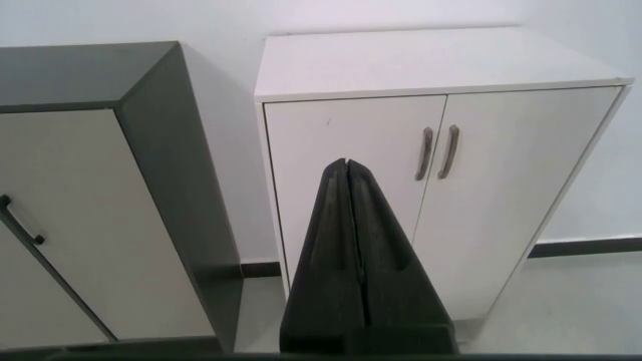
Estimate how far from the lens the spot at pixel (148, 61) is. I need it in centimeters. The spot at pixel (148, 61) has a depth from the camera of 50.8 centimetres.
Find out if the spot at pixel (474, 16) is farther than 100 centimetres from the camera
Reply YES or NO. NO.
I want to know how far the spot at pixel (158, 189) is from the spot at pixel (474, 16). I need it in centimeters. distance from the spot at pixel (158, 189) to the spot at pixel (474, 16) is roughly 62.1 centimetres
Okay, the spot at pixel (96, 197) versus the spot at pixel (210, 228): which one's closer to the camera? From the camera's viewpoint, the closer of the spot at pixel (96, 197) and the spot at pixel (210, 228) is the spot at pixel (96, 197).
From the viewpoint of this shot, is the spot at pixel (158, 189) under 20 centimetres away? Reply YES or NO. NO.
Need to know the nearer one: the spot at pixel (248, 178) or the spot at pixel (28, 91). Of the spot at pixel (248, 178) and the spot at pixel (28, 91), the shallower in depth is the spot at pixel (28, 91).
What's the straight distance from the spot at pixel (28, 91) over to the spot at pixel (210, 228) in centimeters? Measured in 3D, the distance from the spot at pixel (28, 91) to the spot at pixel (210, 228) is 39.8 centimetres.
